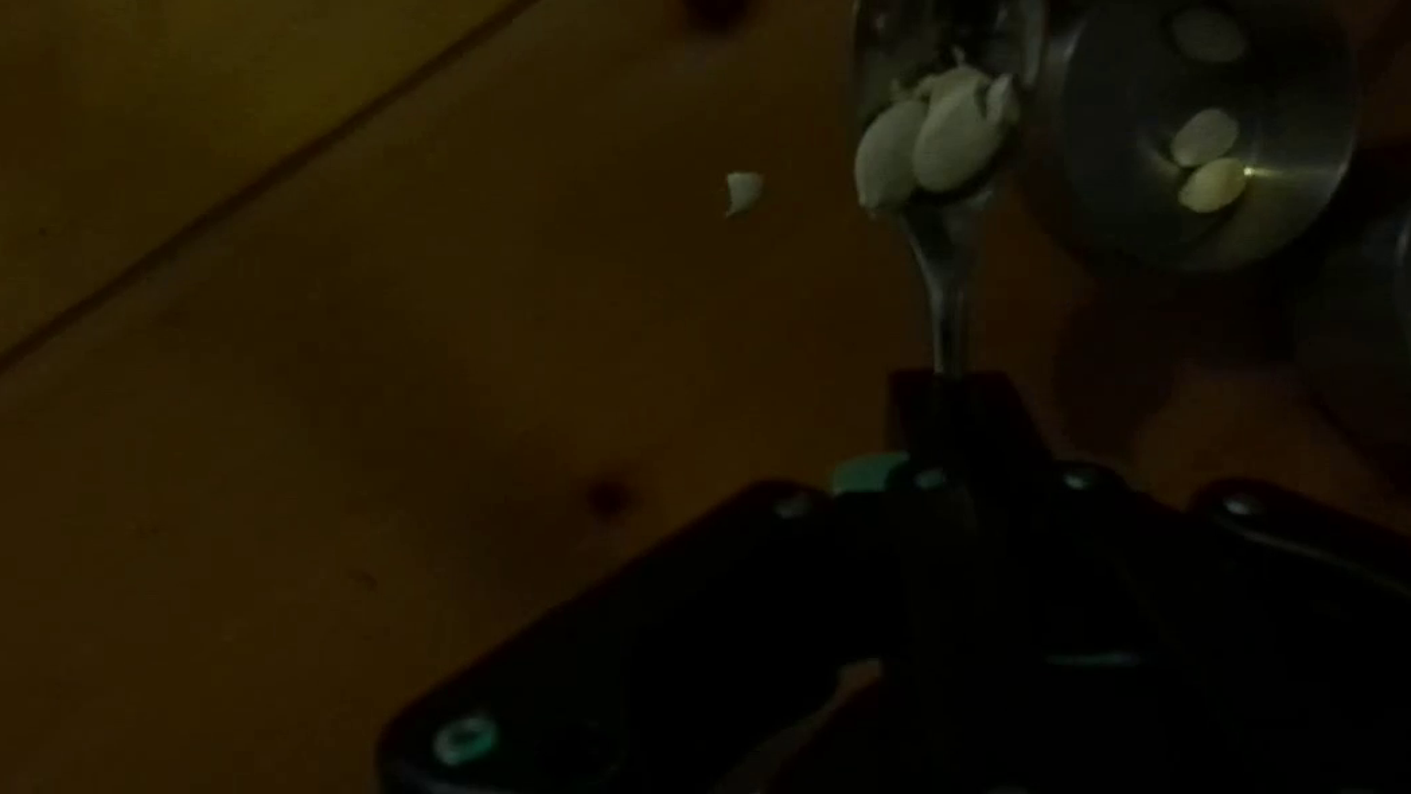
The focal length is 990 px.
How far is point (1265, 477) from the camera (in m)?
0.27
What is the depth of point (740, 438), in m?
0.24
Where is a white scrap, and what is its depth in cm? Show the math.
Position in the image: (1204, 139)
Edges: (1171, 154), (1237, 120)
Span in the image = √((1237 − 1171)² + (154 − 120)²) = 74 px
Physical span ≈ 1.9 cm
Depth = focal length × physical span / span in the image = 990 × 1.9 / 74 = 25.4 cm
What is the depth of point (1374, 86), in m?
0.26
